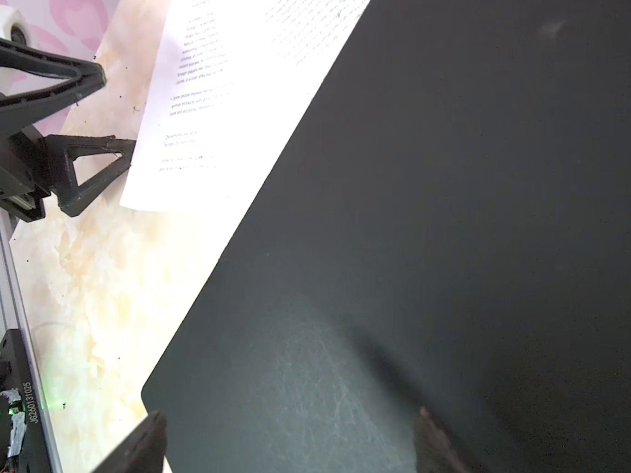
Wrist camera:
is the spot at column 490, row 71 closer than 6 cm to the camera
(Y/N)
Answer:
N
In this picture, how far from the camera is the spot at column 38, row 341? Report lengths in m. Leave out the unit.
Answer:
0.293
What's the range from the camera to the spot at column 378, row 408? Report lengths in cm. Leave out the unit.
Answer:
13.3
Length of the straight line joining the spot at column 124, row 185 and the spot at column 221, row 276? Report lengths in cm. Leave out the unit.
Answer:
15.1
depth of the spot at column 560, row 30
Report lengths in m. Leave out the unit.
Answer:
0.131
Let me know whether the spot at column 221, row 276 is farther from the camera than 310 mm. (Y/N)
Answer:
N
